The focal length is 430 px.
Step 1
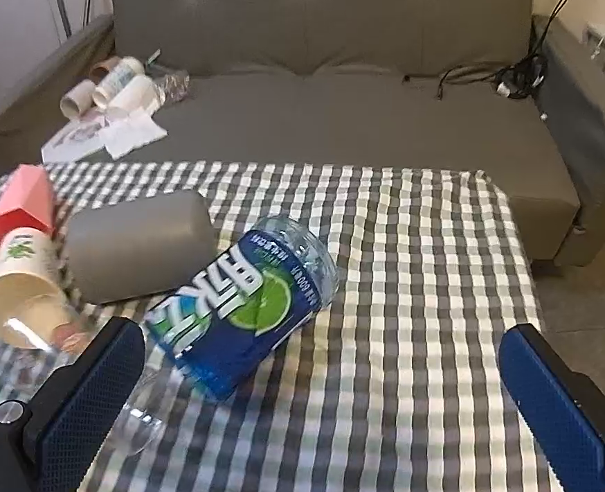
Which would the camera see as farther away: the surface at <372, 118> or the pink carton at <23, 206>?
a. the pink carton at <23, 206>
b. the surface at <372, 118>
b.
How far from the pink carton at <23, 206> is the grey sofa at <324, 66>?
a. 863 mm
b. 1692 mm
a.
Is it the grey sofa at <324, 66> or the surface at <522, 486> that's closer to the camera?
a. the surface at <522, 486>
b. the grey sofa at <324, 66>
a.
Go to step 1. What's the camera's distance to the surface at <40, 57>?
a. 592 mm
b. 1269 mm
b.
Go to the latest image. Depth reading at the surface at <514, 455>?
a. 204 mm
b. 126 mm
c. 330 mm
a.
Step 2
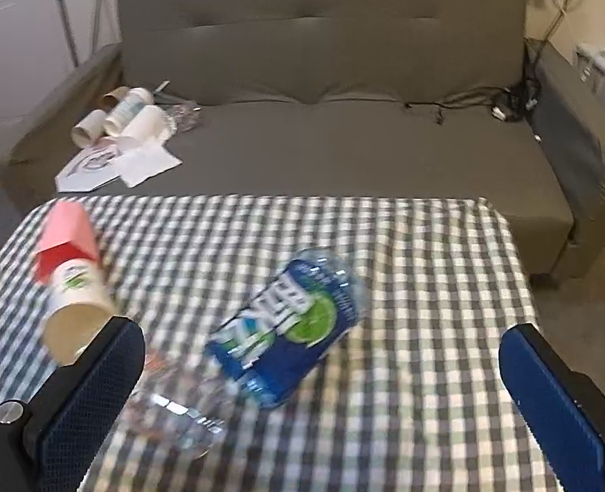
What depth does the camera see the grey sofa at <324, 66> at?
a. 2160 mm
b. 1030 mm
b.
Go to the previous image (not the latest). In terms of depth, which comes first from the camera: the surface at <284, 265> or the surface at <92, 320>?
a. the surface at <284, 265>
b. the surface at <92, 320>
a.
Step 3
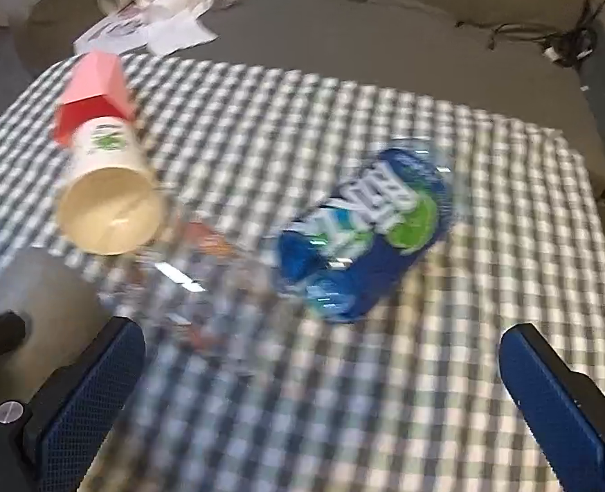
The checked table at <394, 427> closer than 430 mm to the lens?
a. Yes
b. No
a.
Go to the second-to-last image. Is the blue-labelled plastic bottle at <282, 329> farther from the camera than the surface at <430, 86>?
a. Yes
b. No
b.
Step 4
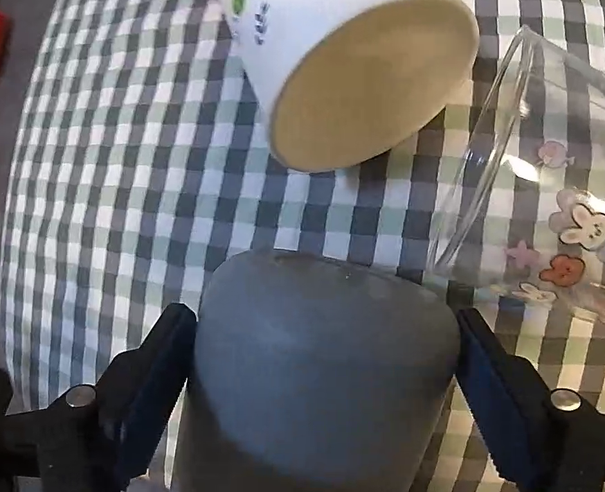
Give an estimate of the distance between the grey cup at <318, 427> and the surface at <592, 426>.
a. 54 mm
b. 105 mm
a.
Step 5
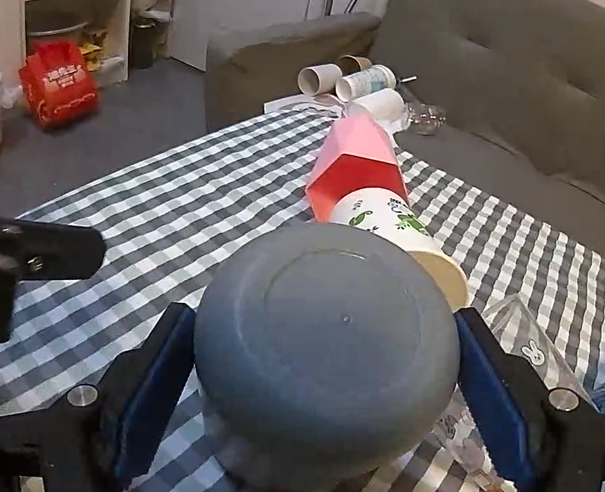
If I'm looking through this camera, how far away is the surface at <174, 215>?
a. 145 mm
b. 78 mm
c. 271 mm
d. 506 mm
c.
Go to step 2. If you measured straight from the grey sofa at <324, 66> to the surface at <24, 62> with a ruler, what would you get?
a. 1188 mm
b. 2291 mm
a.
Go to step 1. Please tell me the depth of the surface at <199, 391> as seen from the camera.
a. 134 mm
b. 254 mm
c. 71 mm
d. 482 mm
b.
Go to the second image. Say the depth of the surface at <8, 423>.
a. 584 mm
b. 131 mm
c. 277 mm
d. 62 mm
d.
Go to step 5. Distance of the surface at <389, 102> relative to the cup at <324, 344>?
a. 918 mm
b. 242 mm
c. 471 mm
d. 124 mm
a.
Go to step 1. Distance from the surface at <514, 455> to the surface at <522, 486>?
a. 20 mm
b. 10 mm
a.
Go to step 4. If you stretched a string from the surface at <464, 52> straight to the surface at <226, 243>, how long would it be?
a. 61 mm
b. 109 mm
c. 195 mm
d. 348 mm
b.
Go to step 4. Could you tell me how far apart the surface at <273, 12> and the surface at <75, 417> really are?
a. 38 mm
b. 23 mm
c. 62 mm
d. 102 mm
d.
